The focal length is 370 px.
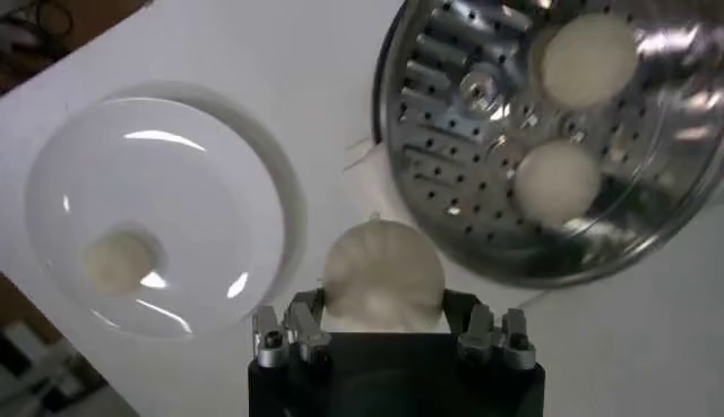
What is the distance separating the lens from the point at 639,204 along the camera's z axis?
349mm

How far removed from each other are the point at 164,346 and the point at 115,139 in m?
0.299

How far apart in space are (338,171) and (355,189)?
0.196 metres

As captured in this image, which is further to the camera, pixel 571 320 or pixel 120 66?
pixel 571 320

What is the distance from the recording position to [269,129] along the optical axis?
0.475 meters

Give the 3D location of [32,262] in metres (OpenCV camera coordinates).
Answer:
(-0.449, 0.070, 0.494)

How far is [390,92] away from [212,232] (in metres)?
0.345

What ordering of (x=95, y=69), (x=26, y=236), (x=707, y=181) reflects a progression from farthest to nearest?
(x=26, y=236) → (x=95, y=69) → (x=707, y=181)

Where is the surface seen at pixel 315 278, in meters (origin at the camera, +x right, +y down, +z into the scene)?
(-0.074, 0.097, 0.533)

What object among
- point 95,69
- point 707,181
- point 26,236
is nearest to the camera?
point 707,181

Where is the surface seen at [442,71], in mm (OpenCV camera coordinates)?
(70, -126, 337)

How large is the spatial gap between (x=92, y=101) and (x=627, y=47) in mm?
570

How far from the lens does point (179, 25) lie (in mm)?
437

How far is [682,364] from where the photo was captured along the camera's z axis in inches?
18.81

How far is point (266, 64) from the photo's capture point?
456 millimetres

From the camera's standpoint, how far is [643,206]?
1.129 ft

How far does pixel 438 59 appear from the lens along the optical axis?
0.334 metres

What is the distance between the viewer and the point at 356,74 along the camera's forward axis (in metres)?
0.467

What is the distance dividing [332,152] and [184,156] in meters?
0.187

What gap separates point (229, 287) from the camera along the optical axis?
0.518m

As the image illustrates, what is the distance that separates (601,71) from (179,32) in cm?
45.0

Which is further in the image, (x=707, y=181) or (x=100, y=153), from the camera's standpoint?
(x=100, y=153)

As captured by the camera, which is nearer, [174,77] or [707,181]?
[707,181]
